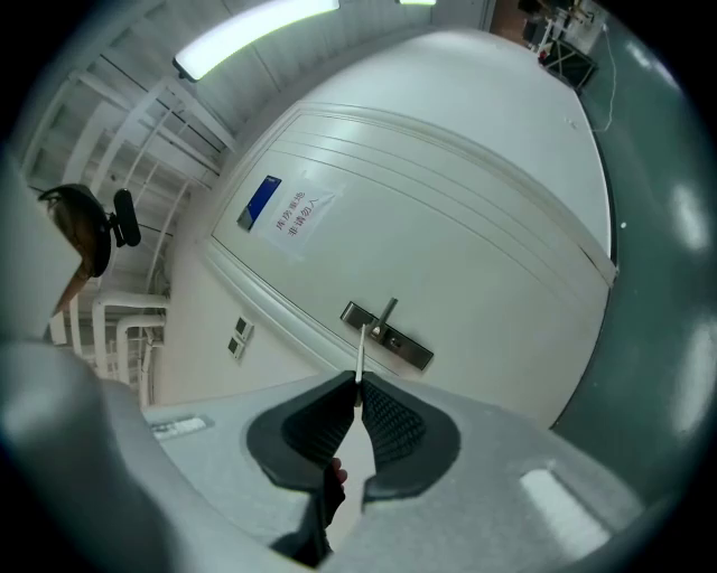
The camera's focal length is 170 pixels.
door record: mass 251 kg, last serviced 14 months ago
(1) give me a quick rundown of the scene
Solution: A gripper is pointed at a closed pale door with a dark handle and some signs on it, seen through a fisheye lens. There's a green floor on the right, and white pipes or railings and a lit ceiling lamp on the left. Some equipment and a cable are in the far background at the top right.
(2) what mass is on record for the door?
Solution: 251 kg
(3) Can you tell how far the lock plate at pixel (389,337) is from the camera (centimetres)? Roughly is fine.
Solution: 53 centimeters
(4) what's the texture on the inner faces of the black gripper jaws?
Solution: They have a fine raised grid or ribbed texture.
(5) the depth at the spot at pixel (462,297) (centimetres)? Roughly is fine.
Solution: 51 centimeters
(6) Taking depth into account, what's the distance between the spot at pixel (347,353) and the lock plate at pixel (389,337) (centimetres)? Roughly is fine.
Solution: 15 centimeters
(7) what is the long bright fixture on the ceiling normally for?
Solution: It's a light used to illuminate the room.
